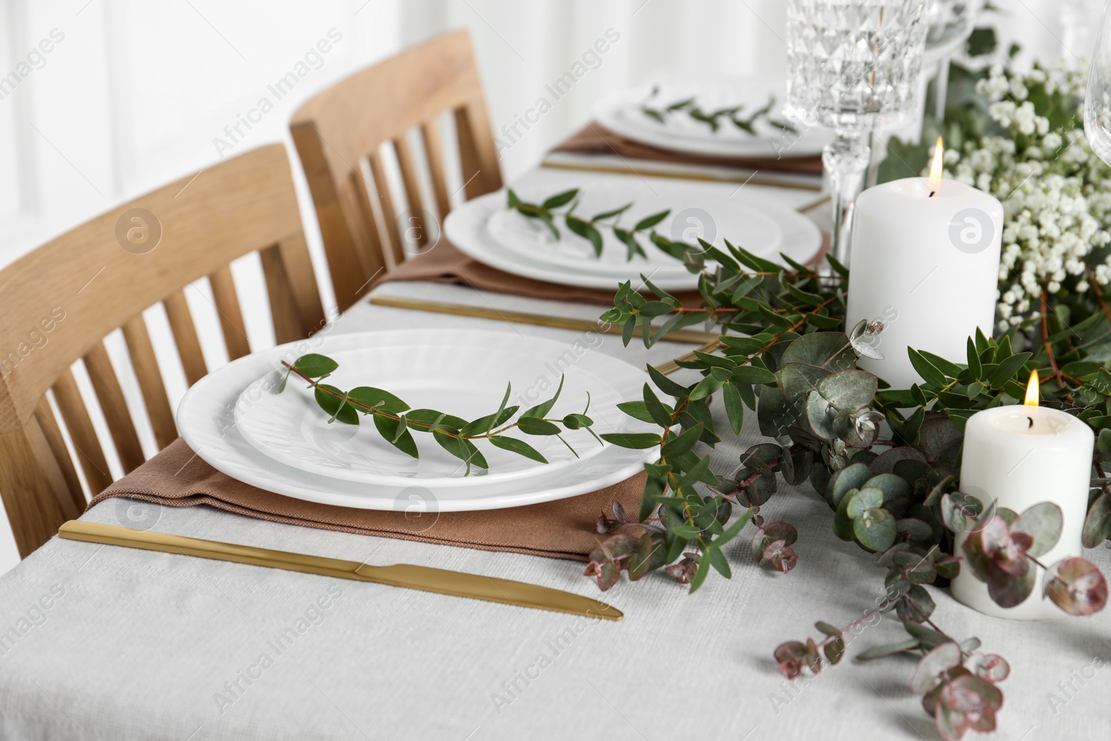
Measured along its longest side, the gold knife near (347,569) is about 0.245 metres.
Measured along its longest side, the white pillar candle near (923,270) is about 0.114 metres.
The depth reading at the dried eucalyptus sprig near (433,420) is 0.730 metres.
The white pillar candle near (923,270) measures 0.069 metres across.
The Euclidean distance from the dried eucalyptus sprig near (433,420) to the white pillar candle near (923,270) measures 0.239 metres.
